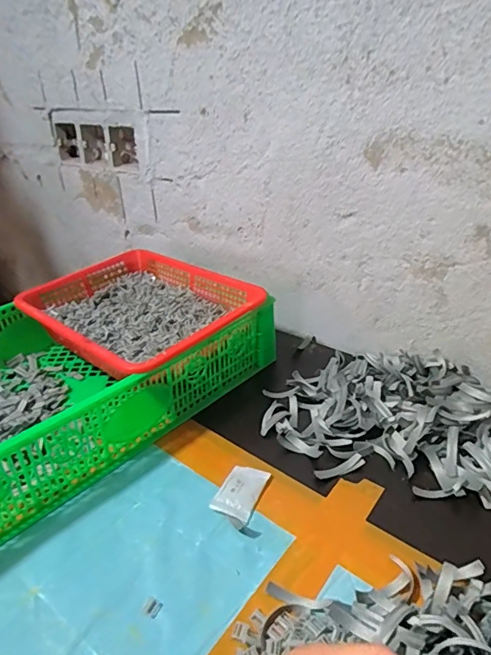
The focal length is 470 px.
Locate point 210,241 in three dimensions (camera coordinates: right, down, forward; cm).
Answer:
(-5.9, -14.4, 79.9)

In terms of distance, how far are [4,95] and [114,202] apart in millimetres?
338

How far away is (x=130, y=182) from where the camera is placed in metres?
0.874

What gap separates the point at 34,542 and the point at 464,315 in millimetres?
523

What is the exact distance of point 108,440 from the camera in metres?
0.504

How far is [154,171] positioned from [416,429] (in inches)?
23.08

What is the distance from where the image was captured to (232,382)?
0.642 meters

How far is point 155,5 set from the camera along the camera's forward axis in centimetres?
66.8

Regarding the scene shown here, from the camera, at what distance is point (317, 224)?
0.652m

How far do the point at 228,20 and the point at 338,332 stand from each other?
44.5 centimetres

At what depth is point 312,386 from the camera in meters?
0.617

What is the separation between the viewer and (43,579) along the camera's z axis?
1.308 ft

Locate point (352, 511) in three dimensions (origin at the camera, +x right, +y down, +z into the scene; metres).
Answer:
(0.101, 0.174, 0.449)

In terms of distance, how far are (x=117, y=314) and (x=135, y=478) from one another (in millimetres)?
282

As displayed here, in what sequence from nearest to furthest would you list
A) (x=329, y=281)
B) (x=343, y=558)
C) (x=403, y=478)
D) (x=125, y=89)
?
1. (x=343, y=558)
2. (x=403, y=478)
3. (x=329, y=281)
4. (x=125, y=89)

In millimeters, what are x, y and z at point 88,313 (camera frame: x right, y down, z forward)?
(-233, -20, 702)

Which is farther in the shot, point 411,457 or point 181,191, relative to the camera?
point 181,191

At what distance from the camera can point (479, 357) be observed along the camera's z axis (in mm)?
581

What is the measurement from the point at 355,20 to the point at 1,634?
0.665 metres

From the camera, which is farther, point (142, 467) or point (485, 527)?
point (142, 467)

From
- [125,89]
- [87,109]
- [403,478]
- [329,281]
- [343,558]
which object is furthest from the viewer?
[87,109]

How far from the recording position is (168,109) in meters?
0.734

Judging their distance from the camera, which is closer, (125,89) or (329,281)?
(329,281)
